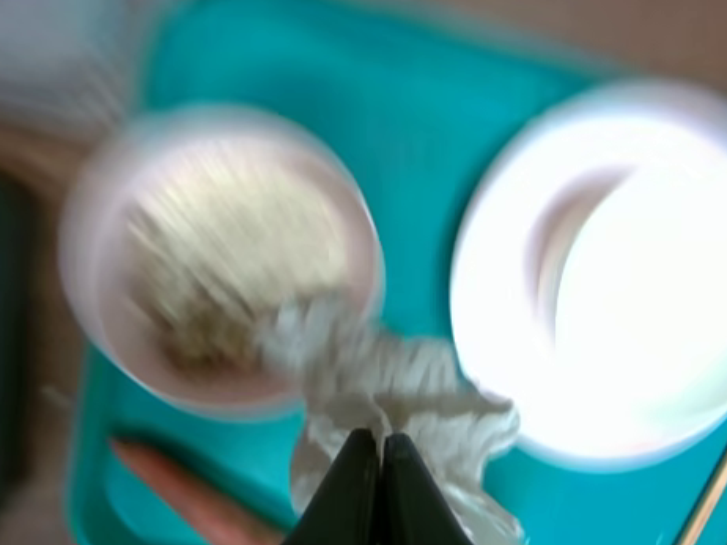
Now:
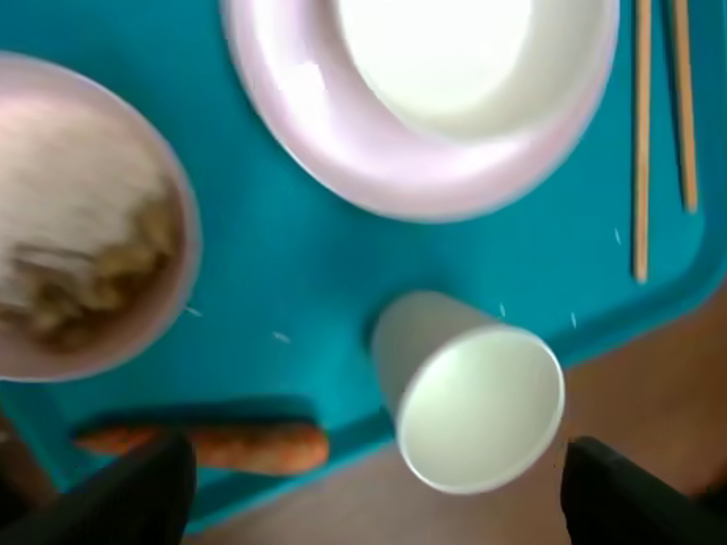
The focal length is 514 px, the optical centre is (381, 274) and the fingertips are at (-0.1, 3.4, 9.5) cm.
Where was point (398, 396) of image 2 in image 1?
out of view
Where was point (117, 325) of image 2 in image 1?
[231, 381]
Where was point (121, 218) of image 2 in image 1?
[293, 292]
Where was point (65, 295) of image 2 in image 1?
[212, 330]
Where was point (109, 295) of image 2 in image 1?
[241, 349]
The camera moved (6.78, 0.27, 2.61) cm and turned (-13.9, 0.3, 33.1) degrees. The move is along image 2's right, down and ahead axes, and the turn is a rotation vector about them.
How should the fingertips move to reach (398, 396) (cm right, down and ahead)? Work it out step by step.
Match in image 1: out of view, so can't triangulate
Estimated depth ≈ 21.2 cm
Right of the camera = (x - centre x) × depth / focal length = (398 - 381) × 21.2 / 514 = 0.7 cm
Down from the camera = (y - centre y) × depth / focal length = (396 - 274) × 21.2 / 514 = 5.0 cm
Offset = (right, down, depth) - fingertips = (0.7, 5.0, 21.2) - (-0.1, 3.4, 9.5) = (0.8, 1.6, 11.7) cm
Between the fingers? no
